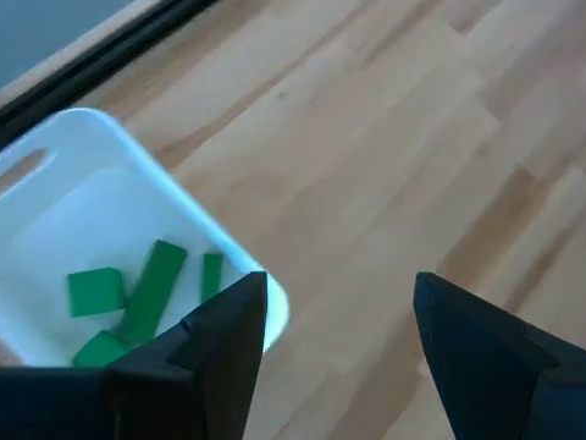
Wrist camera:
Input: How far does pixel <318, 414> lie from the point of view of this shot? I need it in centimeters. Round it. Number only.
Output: 32
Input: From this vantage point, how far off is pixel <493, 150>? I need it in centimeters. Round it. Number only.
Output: 39
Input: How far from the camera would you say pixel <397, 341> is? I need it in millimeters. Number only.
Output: 337
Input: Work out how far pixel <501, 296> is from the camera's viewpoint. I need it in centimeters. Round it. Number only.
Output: 36
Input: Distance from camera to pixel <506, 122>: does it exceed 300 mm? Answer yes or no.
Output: Yes.
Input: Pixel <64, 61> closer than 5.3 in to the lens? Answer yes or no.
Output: No.
